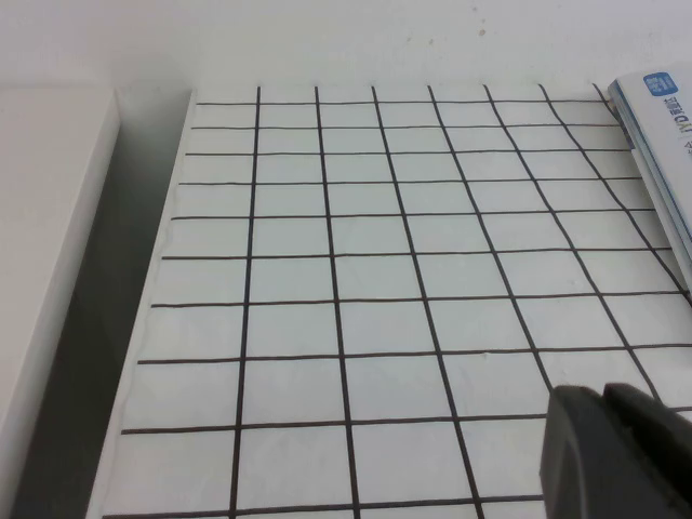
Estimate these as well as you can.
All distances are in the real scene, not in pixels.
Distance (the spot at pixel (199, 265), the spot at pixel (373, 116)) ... 9.4 inches
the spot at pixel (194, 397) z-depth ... 13.1 inches
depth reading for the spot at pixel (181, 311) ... 15.0 inches
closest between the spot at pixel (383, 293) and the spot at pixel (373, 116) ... The spot at pixel (383, 293)
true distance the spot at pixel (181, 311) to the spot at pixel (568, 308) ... 9.0 inches
